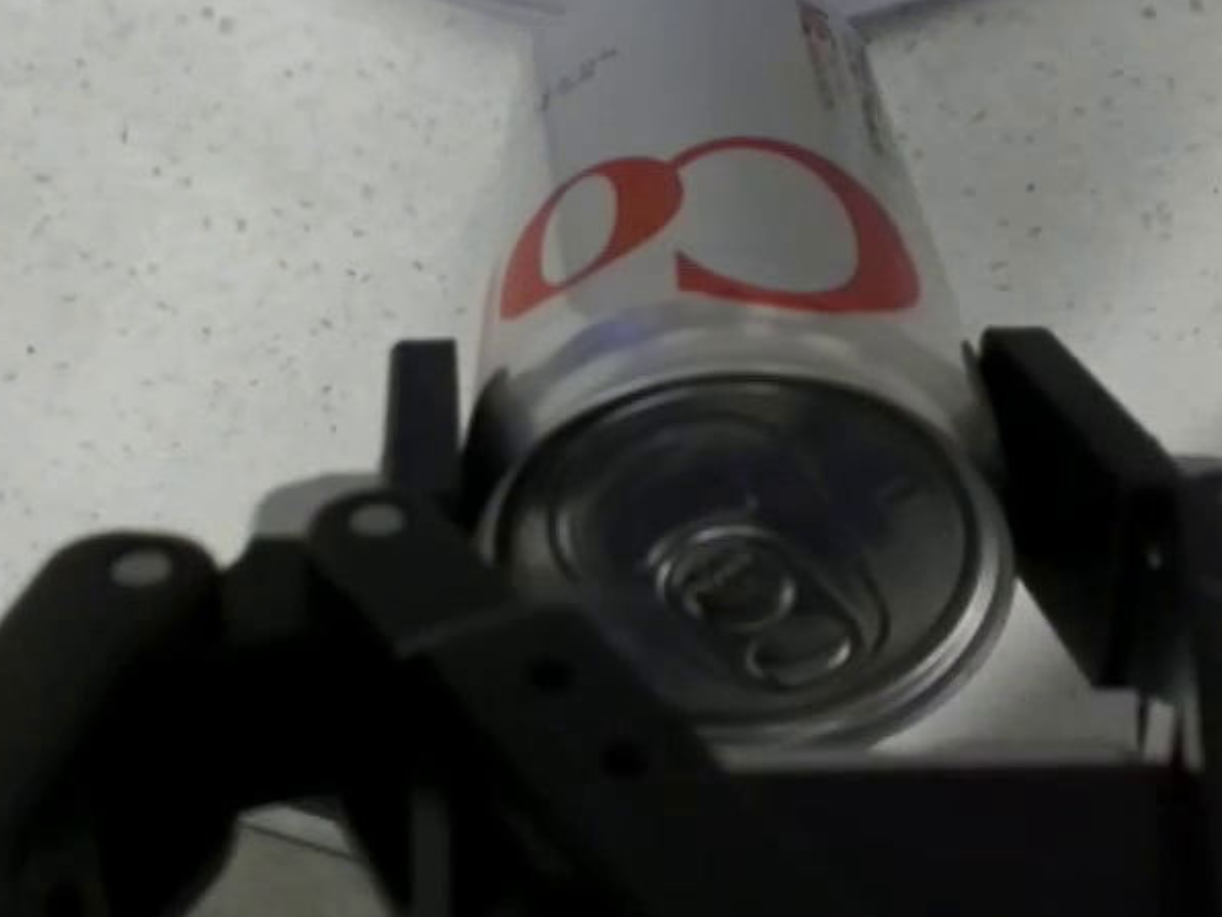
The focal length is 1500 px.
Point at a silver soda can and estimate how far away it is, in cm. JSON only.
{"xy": [730, 421], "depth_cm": 14.3}
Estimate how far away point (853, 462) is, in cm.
14.5
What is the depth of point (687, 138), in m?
0.174
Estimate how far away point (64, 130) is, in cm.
32.1
